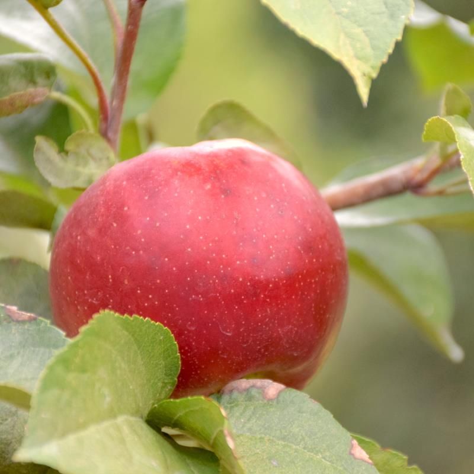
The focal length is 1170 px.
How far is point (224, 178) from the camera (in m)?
0.275
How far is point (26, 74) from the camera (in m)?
0.300
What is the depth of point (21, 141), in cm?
33.4
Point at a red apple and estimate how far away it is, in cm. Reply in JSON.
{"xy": [209, 260], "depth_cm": 26.6}
